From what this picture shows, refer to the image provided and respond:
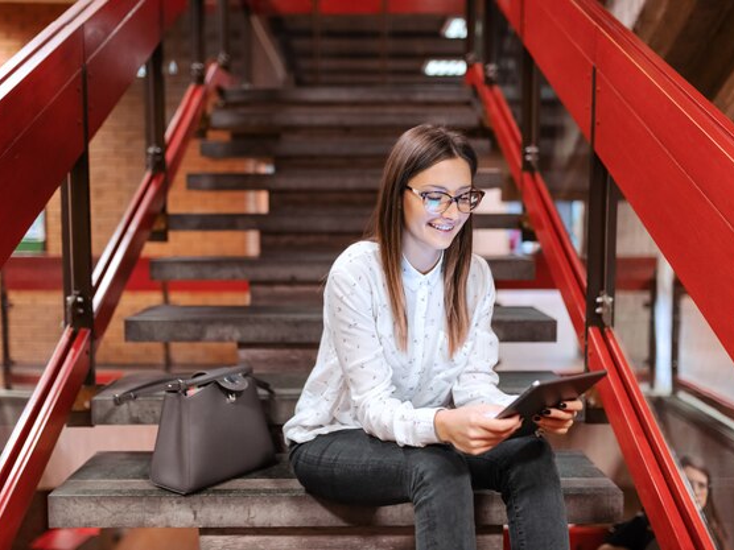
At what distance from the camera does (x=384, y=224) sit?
1823 millimetres

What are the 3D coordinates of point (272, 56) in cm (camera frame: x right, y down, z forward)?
(-86, -199, 806)

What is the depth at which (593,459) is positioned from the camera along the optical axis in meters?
2.40

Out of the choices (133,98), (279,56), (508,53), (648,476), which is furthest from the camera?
(279,56)

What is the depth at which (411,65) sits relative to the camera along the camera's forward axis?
9.49 meters

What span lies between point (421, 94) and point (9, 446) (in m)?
2.88

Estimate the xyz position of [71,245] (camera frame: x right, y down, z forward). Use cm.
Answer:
(-75, -7, 225)

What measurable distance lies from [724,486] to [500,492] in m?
0.41

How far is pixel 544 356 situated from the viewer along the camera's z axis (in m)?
7.41

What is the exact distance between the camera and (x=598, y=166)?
229 cm

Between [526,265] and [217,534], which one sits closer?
[217,534]

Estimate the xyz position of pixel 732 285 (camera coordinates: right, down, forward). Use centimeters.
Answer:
(61, 2, 149)

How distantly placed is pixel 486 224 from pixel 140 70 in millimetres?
1305

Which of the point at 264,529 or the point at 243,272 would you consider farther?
the point at 243,272

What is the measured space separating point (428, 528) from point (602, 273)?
996 mm

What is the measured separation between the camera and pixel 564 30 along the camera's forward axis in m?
2.57

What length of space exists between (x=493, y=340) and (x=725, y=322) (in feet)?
1.73

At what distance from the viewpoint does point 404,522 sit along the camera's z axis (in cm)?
185

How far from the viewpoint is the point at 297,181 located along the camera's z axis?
3.65 metres

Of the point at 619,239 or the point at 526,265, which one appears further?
the point at 526,265

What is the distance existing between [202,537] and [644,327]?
3.96 feet

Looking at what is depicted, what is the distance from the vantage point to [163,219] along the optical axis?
3.13m

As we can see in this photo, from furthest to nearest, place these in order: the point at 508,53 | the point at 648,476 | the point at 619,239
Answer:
the point at 508,53 → the point at 619,239 → the point at 648,476
